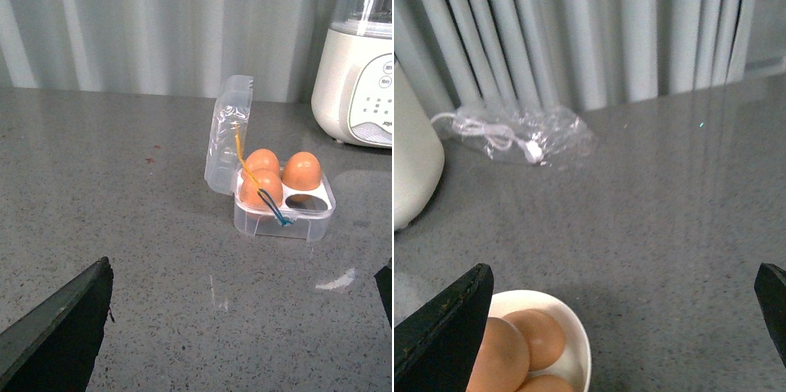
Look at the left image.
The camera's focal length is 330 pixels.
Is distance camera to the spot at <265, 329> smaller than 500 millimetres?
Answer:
yes
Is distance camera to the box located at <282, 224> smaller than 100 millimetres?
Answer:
no
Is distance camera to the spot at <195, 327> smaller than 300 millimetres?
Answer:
yes
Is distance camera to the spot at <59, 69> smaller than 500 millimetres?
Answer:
no
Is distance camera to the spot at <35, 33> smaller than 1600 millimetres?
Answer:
yes
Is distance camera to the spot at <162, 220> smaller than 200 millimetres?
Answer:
no
